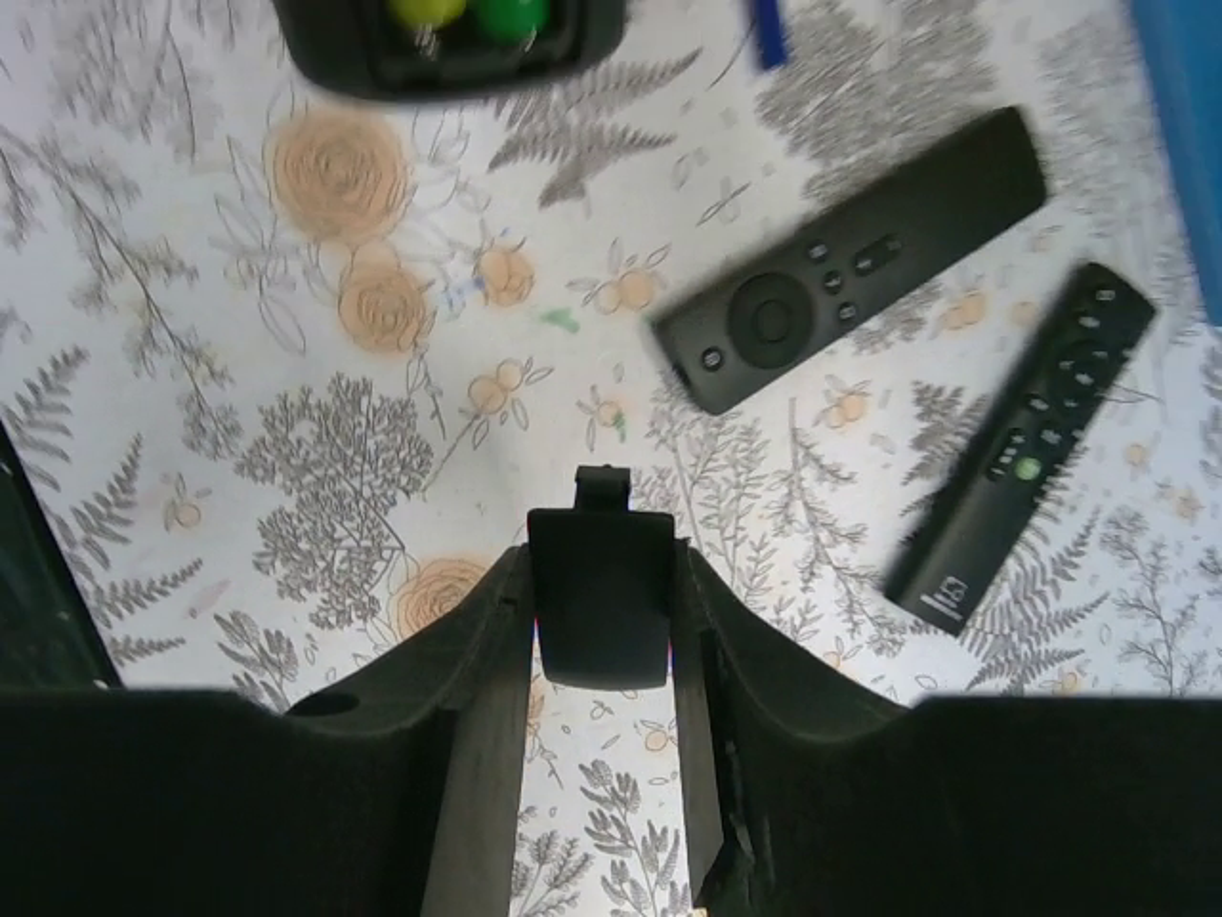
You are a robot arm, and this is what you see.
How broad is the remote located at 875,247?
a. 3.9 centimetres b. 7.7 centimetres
a
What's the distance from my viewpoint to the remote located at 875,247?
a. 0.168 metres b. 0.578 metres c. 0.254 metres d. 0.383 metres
c
